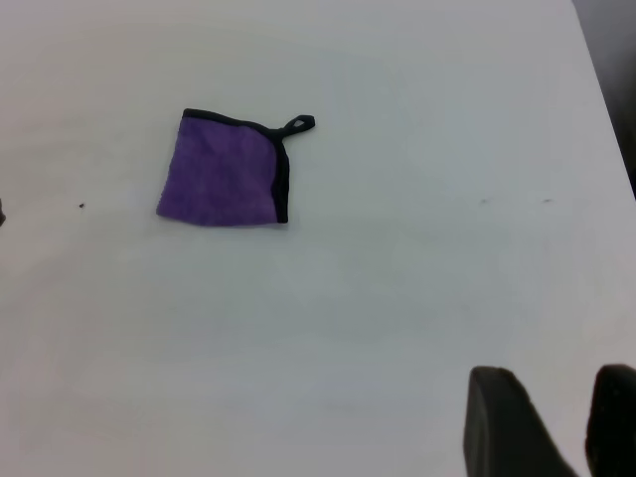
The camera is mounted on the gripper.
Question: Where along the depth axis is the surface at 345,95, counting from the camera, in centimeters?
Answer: 63.2 centimeters

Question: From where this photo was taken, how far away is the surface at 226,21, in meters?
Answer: 0.683 meters

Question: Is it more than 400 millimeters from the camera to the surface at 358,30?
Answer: yes

